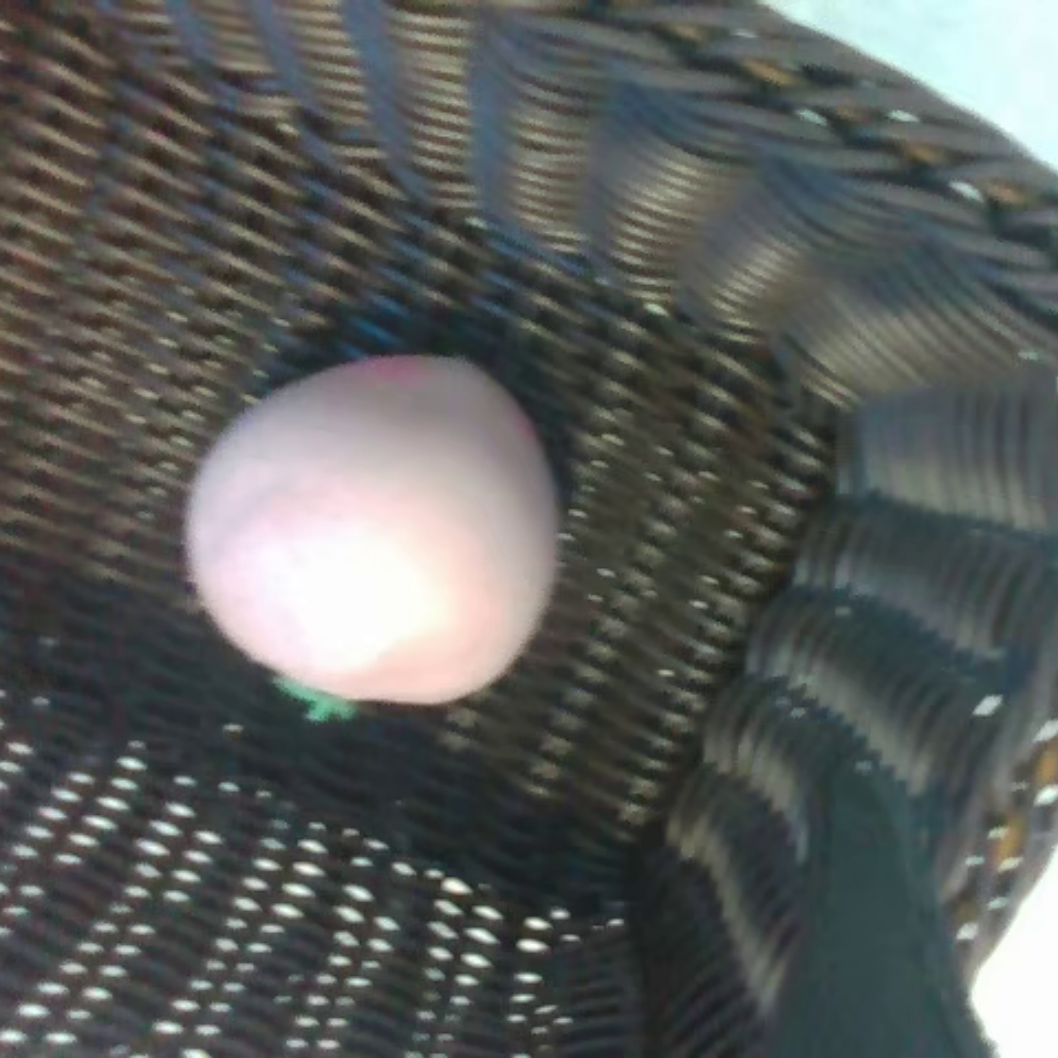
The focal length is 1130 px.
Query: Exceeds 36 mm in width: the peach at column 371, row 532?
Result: yes
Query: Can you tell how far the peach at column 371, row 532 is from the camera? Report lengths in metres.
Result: ~0.189 m
